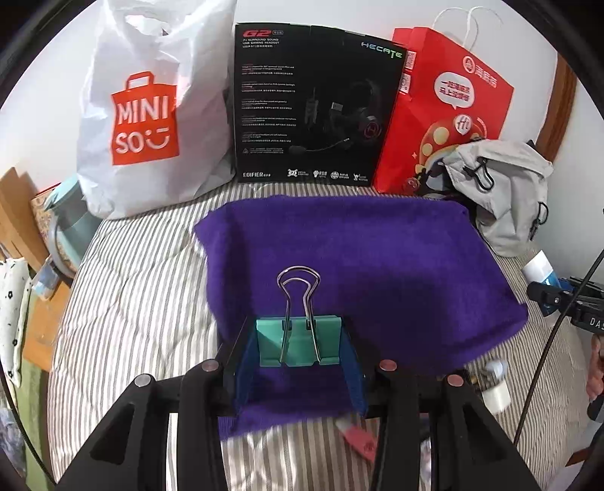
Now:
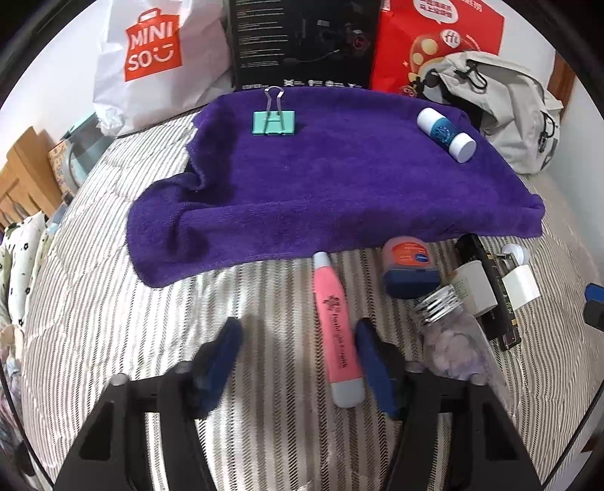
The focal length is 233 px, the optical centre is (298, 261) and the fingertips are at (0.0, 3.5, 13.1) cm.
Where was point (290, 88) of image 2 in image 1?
[299, 187]
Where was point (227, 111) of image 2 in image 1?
[237, 231]
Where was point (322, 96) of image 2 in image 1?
[334, 207]
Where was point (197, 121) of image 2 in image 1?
[202, 241]
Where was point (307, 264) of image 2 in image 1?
[318, 421]
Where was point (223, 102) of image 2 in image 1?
[231, 218]
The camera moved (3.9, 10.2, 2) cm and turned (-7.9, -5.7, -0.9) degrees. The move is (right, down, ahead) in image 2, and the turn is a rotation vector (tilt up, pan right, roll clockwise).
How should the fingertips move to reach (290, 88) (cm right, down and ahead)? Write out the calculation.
Match in image 1: (299, 187)
Lens distortion: too large to triangulate
Depth ~ 22.0 cm
Right of the camera ~ -0.9 cm
Down from the camera ~ -20.6 cm
Offset = (right, down, depth) - fingertips = (-0.9, -20.6, 22.0) - (0.0, 3.5, 13.1) = (-0.9, -24.1, 8.9) cm
Is that point where the fingertips would close? no
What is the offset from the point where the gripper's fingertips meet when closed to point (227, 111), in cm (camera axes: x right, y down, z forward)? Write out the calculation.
Match in image 1: (237, 231)
Lens distortion: too large to triangulate
Depth ~ 21.3 cm
Right of the camera ~ -8.0 cm
Down from the camera ~ -16.8 cm
Offset = (right, down, depth) - fingertips = (-8.0, -16.8, 21.3) - (0.0, 3.5, 13.1) = (-8.0, -20.3, 8.2) cm
Is that point where the fingertips would close? no
